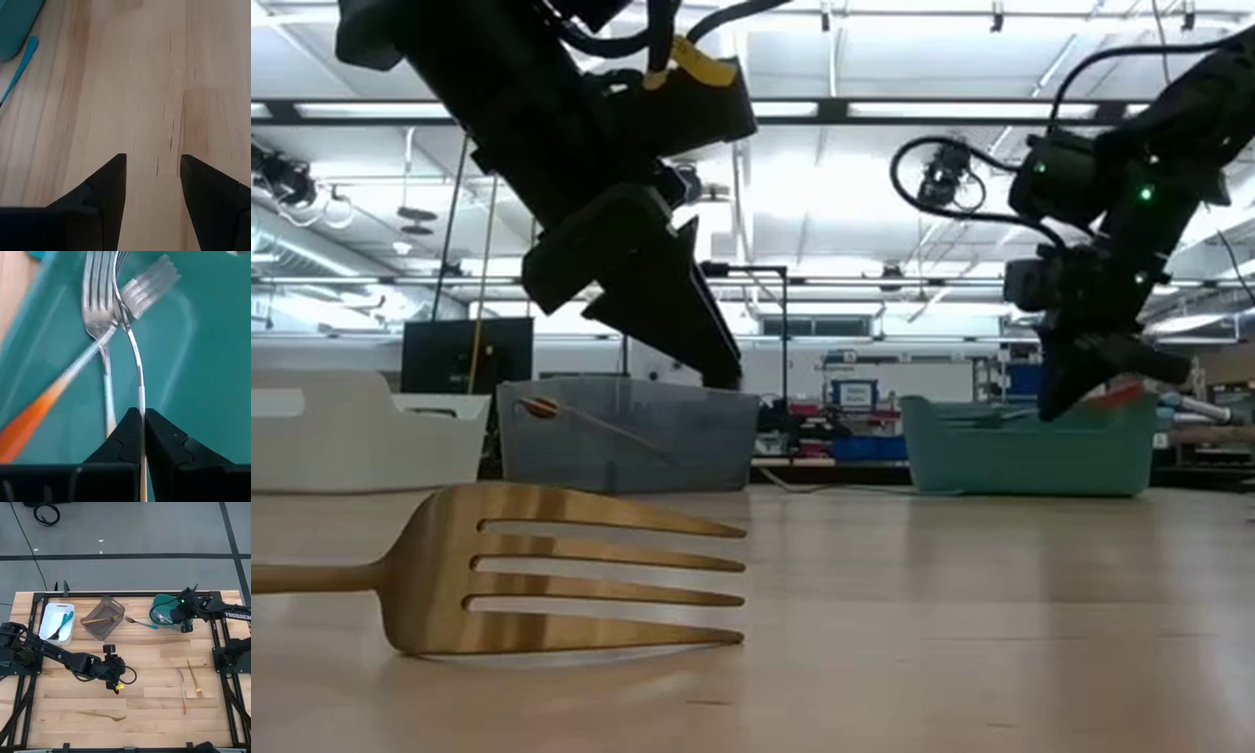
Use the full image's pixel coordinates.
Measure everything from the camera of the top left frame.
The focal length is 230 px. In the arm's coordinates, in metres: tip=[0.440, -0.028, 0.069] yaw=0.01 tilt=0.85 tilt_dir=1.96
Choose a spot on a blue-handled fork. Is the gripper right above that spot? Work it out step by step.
Blue-handled fork: at (3, 97)
Going straight down, the gripper lands at: (188, 189)
Gap right in the picture: about -0.218 m
Gap up in the picture: about 0.124 m
Picture right, in the arm's axes = (cos(yaw), sin(yaw)) = (cos(0.01), sin(0.01)) = (1.000, 0.010)
Picture up, in the arm's axes = (-sin(yaw), cos(yaw)) = (-0.010, 1.000)
Move = gap right * picture right + gap up * picture up = -0.218 * (1.000, 0.010) + 0.124 * (-0.010, 1.000) = (-0.219, 0.122) m
Goal = tip + move = (0.440, -0.028) + (-0.219, 0.122) = (0.221, 0.094) m
Distance to move = sqrt((-0.219)^2 + 0.122^2) = 0.251 m
Lined up (within 0.02 m)? 0.251 >= 0.02, so no
